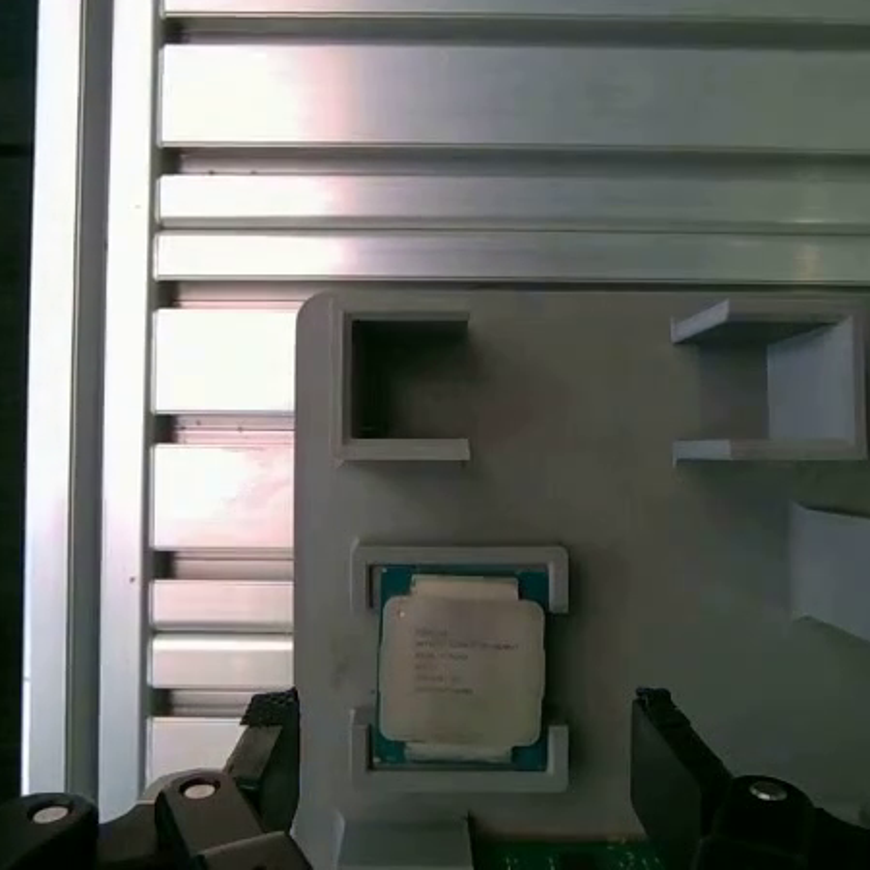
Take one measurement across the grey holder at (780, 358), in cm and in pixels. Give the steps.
Actual size ≈ 3.8 cm
Opposite edges: (767, 300), (769, 458)
Size in the image = √((769 − 767)² + (458 − 300)²) = 158 px
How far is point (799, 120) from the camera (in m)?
0.228
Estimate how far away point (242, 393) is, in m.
0.226
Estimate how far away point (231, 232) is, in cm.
22.8
